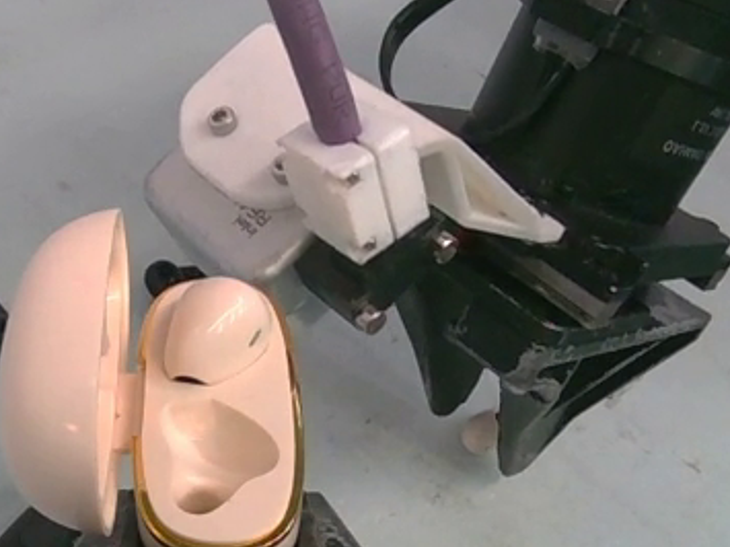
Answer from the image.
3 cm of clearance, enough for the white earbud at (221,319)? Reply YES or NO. YES
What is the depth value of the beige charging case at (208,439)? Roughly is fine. Somewhere near 12 cm.
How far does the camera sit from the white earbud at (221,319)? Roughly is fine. Approximately 13 cm.
